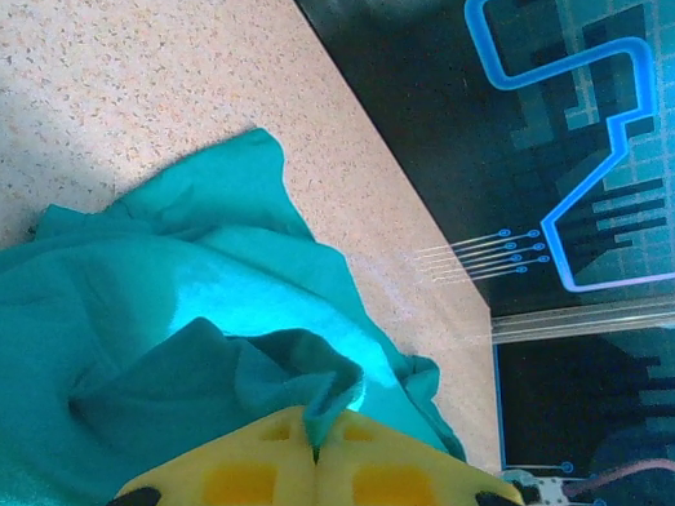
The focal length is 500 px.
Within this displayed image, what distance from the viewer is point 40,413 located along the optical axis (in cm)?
16.5

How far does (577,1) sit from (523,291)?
539 millimetres

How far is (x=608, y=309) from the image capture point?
3.000 ft

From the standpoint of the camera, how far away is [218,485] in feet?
0.23

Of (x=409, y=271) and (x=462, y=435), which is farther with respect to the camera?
(x=462, y=435)

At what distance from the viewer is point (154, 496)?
61mm

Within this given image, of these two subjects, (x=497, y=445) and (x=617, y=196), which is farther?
(x=497, y=445)

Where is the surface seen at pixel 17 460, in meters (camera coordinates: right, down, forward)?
(-0.102, 0.066, 0.153)

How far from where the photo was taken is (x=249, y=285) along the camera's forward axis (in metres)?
0.29

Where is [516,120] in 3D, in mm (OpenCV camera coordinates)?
(213, -158, 608)

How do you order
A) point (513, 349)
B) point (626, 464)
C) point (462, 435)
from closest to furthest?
point (462, 435) → point (626, 464) → point (513, 349)

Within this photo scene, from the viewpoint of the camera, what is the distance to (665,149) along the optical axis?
626 mm

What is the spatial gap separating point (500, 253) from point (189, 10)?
0.63 meters

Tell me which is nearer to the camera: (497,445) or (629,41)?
(629,41)

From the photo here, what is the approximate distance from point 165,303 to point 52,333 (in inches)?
2.38

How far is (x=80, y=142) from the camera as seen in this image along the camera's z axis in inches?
9.61

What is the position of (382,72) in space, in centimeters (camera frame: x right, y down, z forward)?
(5.0, -20.2, 56.5)

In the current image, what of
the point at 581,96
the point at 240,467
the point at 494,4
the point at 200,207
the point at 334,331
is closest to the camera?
the point at 240,467

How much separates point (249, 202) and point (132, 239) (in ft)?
0.43

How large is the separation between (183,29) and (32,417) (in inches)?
10.61

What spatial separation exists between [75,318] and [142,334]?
1.35 inches

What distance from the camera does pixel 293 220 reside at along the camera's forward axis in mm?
399

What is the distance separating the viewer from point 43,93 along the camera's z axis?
23.0 centimetres
